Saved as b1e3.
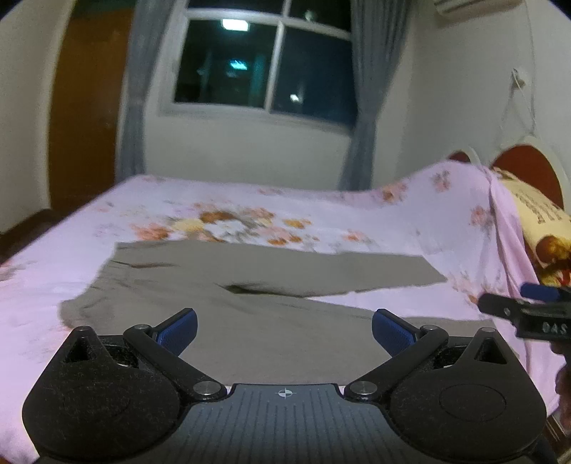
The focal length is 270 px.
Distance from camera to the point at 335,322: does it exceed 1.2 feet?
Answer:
Yes.
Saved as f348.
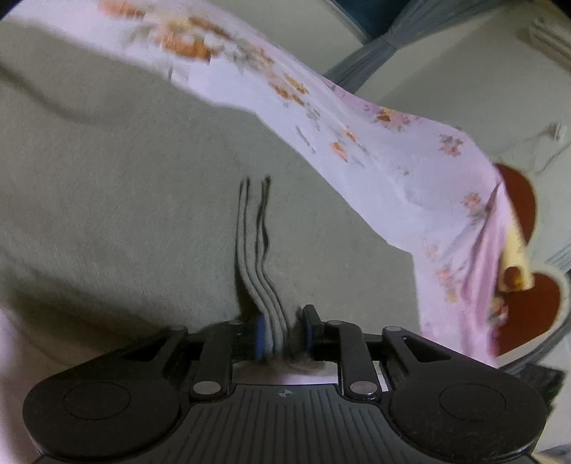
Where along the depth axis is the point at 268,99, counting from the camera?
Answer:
1.3 feet.
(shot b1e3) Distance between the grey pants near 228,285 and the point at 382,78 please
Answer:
7.3 feet.
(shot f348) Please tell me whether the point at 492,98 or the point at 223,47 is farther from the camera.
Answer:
The point at 492,98.
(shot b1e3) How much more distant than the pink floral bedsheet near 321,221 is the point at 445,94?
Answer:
1.6 feet.
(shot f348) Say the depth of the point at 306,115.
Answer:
1.5 feet.
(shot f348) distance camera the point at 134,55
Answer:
0.7 feet.
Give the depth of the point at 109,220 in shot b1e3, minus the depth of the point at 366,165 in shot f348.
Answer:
0.6 feet.
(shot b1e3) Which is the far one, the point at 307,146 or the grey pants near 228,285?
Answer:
The point at 307,146.
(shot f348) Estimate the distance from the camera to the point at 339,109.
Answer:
2.6 feet.
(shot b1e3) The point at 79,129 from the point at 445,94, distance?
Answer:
9.5 feet.
